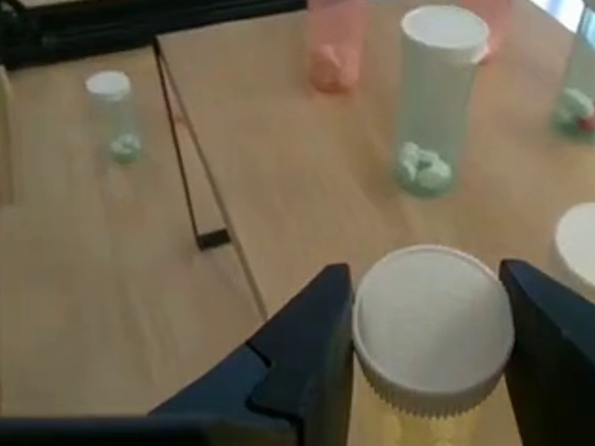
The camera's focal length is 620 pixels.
The camera is separated from point [78, 308] by 373mm.
Point [19, 105] has a depth from the camera of 513mm.
The estimated depth of point [575, 160] from the camera is 231mm.
The range from the camera to point [413, 40] is 179mm.
Measured from the camera, the farther of point [538, 304] and point [297, 238] is point [297, 238].
The image puts point [478, 272] at a depth of 94mm.
